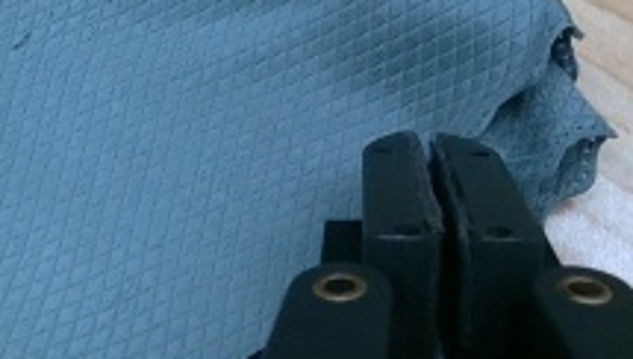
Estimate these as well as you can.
Query: From the camera, how far is the spot at column 225, row 304 (cm)?
Result: 10cm
Query: Looking at this photo, what's the depth of the spot at column 387, row 301 (cm)?
Result: 7cm
Query: Guess how far the spot at column 605, row 222 is from the lens. I need it in cm.
Result: 11cm
Query: Checking: how far is the spot at column 204, row 83 from my camera right now (cm)?
Result: 11cm
Query: Can you tell me which is farther away, the spot at column 451, row 319 or the spot at column 331, row 45?
Result: the spot at column 331, row 45
Query: Quick check: how far is the spot at column 225, row 304 from the spot at column 331, row 45 (cm)?
Result: 5cm
Query: distance camera the spot at column 63, row 331
I need it in cm.
Result: 10cm
Query: Measure the straight-line distance from the spot at column 63, row 331 to the spot at column 387, row 301. I need it in cm.
Result: 5cm
